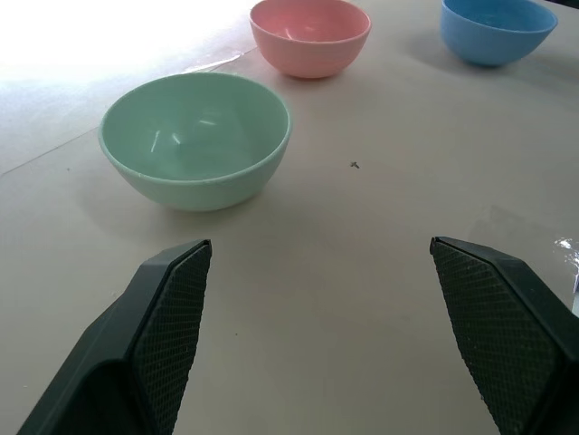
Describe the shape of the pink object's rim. round
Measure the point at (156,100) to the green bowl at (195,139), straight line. about 4.2 cm
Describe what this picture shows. Three bowls, one green, one pink and one blue, sit on a pale surface in front of the two dark fingers of a gripper.
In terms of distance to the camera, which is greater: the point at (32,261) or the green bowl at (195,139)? the green bowl at (195,139)
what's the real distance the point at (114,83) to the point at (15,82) about 9.9 cm
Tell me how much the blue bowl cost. can't tell from the photo
